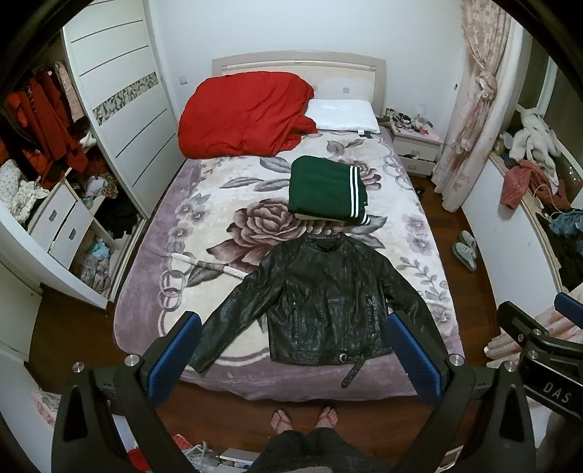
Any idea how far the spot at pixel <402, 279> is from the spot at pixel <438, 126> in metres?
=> Around 1.8 meters
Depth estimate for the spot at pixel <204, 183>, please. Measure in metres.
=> Around 1.1 meters
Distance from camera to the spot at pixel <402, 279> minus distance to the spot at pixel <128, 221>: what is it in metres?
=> Around -0.8 meters
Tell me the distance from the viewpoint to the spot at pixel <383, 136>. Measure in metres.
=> Around 1.4 meters
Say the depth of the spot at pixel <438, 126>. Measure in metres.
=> Around 1.6 meters
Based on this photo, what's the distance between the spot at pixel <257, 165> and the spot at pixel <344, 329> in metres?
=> Around 1.0 meters
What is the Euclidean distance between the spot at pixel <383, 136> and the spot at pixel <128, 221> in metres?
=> Around 2.1 meters
